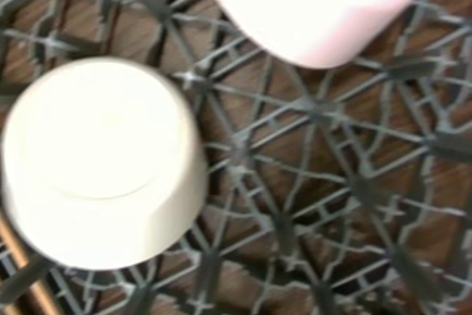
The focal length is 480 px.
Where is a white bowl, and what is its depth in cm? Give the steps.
Location: (103, 150)
Edge pixels: (96, 58), (112, 268)
Span in pixels = sqrt((112 - 96)^2 + (268 - 58)^2) = 211 px
Actual span: about 11.1 cm
Depth = focal length * actual span / span in pixels = 480 * 11.1 / 211 = 25.3 cm
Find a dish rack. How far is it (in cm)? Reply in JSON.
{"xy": [400, 161], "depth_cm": 29.7}
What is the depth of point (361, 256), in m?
0.309
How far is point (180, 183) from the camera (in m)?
0.236
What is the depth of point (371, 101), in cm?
30.0
